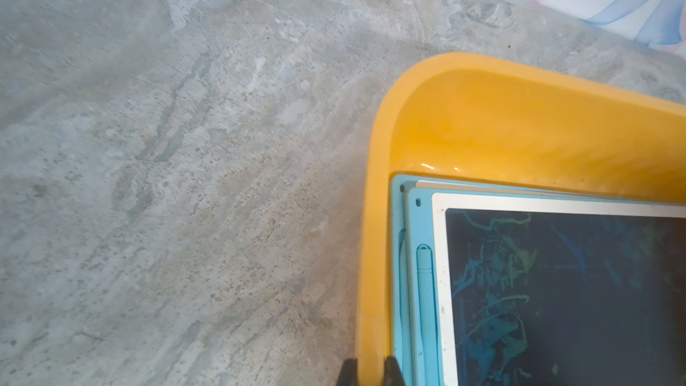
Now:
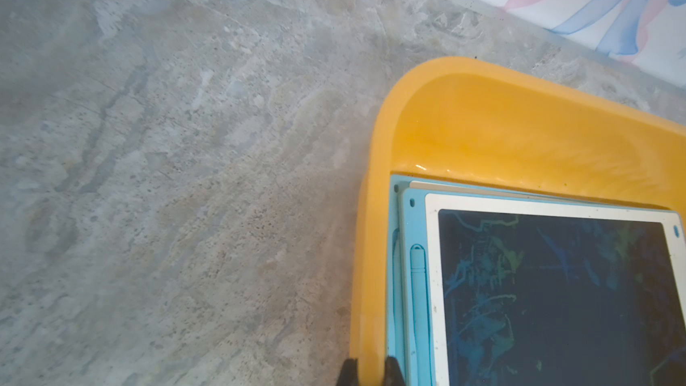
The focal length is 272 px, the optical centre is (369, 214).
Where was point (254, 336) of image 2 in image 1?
[299, 296]
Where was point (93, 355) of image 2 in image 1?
[164, 301]
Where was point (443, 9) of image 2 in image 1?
[477, 0]
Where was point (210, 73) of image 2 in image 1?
[263, 60]
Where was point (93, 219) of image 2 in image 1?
[165, 184]
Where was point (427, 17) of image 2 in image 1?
[461, 8]
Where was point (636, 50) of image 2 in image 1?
[679, 39]
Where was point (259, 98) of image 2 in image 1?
[306, 83]
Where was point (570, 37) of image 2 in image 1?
[607, 27]
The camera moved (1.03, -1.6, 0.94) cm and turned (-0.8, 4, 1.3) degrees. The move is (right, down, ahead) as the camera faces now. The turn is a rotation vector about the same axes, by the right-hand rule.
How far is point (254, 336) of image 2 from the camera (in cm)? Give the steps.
Same point in image 1: (299, 296)
Lens distortion: small, but non-square pixels can throw off triangulation
Depth ≈ 13.5 cm
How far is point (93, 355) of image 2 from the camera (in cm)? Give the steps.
Same point in image 1: (164, 301)
Lens distortion: small, but non-square pixels can throw off triangulation
Depth ≈ 11.5 cm
